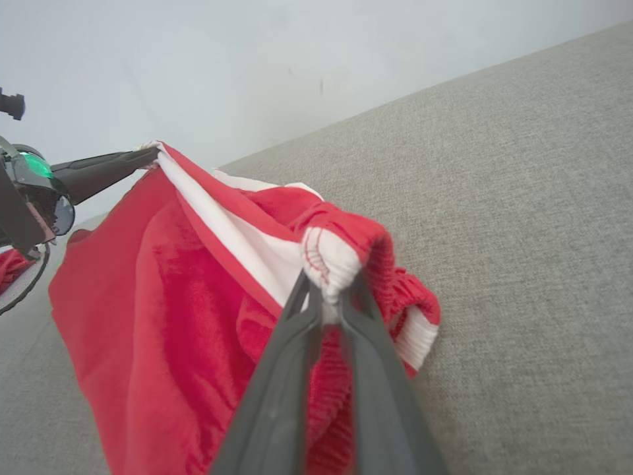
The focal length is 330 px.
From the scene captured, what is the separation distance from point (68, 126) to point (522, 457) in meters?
0.771

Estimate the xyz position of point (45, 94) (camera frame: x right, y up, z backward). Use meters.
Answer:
(-0.454, 0.239, -0.577)

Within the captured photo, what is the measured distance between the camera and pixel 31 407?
8.00 inches

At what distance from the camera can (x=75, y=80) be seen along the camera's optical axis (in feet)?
1.795

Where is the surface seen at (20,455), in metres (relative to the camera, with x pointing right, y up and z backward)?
(-0.170, -0.124, -0.178)

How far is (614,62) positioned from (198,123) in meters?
0.529

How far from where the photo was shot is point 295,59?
460 mm

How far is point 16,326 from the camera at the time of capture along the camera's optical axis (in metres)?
0.303

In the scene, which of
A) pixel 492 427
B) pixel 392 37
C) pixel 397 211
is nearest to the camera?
pixel 492 427

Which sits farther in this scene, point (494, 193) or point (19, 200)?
point (19, 200)

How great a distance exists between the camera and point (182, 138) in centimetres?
57.8

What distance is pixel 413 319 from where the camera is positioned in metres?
0.116

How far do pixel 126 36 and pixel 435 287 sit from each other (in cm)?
56.8

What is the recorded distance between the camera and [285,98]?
49.7cm

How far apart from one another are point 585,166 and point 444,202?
6.3 centimetres

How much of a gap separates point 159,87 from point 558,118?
0.543m

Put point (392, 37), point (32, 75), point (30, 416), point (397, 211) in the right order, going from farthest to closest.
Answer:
point (32, 75) → point (392, 37) → point (30, 416) → point (397, 211)

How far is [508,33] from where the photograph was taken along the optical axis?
38.4 centimetres

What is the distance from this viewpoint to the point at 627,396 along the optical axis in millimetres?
77

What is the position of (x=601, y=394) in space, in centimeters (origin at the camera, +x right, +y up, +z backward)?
(8.1, -4.5, -8.0)

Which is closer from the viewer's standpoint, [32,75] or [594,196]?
[594,196]

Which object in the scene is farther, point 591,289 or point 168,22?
point 168,22

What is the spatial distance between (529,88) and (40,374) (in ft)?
1.264
